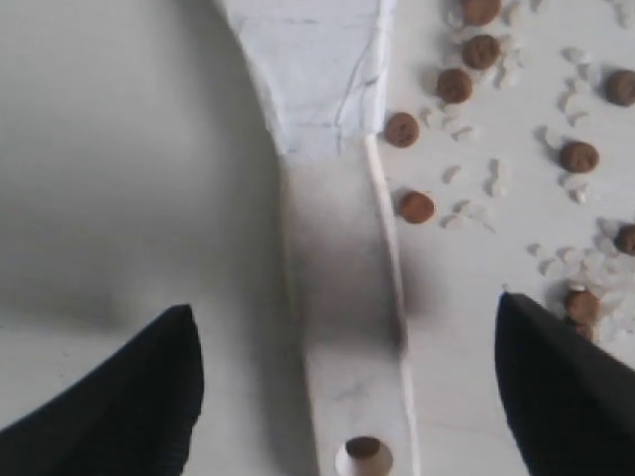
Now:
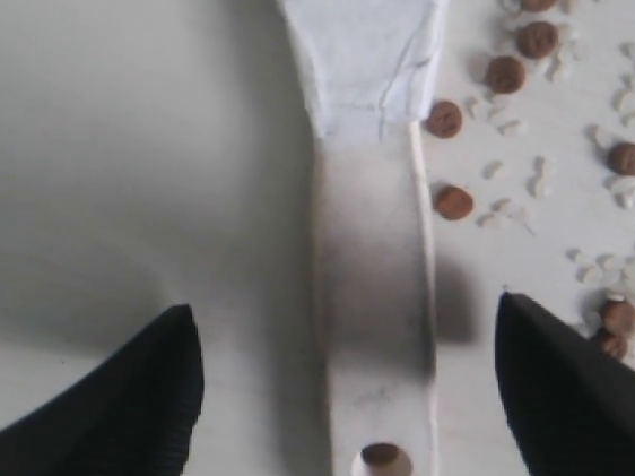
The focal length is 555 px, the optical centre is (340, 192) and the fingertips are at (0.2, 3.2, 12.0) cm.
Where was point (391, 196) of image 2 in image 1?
[353, 204]
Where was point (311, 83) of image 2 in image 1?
[270, 105]
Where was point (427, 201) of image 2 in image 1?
[388, 208]
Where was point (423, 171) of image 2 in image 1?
[382, 180]
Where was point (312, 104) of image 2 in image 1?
[272, 124]
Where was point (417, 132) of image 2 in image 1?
[373, 145]
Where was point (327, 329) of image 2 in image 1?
[303, 330]
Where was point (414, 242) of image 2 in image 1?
[378, 246]
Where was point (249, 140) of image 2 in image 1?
[219, 158]
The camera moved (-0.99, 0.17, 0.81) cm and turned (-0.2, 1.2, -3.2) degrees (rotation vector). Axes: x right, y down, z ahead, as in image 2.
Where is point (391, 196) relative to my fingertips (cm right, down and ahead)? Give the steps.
Match in image 1: (353, 204)
Lens distortion: small
Without the rotation = (353, 204) rotated by (0.2, -1.2, 3.2) degrees = (341, 202)
Shift in x = 341 − 391 = -50 px
Pixels from centre = 341 − 340 = 1 px
Depth = (focal length × move right − pixels from centre × move ahead) / shift = (555 × (-0.99) − 1 × 0.81) / (-50) = (-549.45 − 0.81) / (-50) = -550.26 / (-50) = 11.0 cm
Right of the camera = (x − centre x) × depth / focal length = (391 − 340) × 11.0 / 555 = 1.0 cm
Down from the camera = (y − centre y) × depth / focal length = (196 − 192) × 11.0 / 555 = 0.1 cm
Offset = (right, down, depth) − fingertips = (1.0, 0.1, 11.0) − (0.2, 3.2, 12.0) = (0.8, -3.1, -1.0) cm
Between the fingers? no
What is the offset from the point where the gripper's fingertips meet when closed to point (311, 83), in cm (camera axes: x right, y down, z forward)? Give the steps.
Match in image 1: (270, 105)
Lens distortion: small
Without the rotation = (270, 105) rotated by (0.2, -1.2, 3.2) degrees = (263, 99)
Shift in x = 263 − 311 = -48 px
Pixels from centre = 263 − 340 = -77 px
Depth = (focal length × move right − pixels from centre × move ahead) / shift = (555 × (-0.99) − (-77) × 0.81) / (-48) = (-549.45 − (-62.37)) / (-48) = -487.08 / (-48) = 10.1 cm
Right of the camera = (x − centre x) × depth / focal length = (311 − 340) × 10.1 / 555 = -0.5 cm
Down from the camera = (y − centre y) × depth / focal length = (83 − 192) × 10.1 / 555 = -2.0 cm
Offset = (right, down, depth) − fingertips = (-0.5, -2.0, 10.1) − (0.2, 3.2, 12.0) = (-0.7, -5.2, -1.9) cm
Between the fingers? no
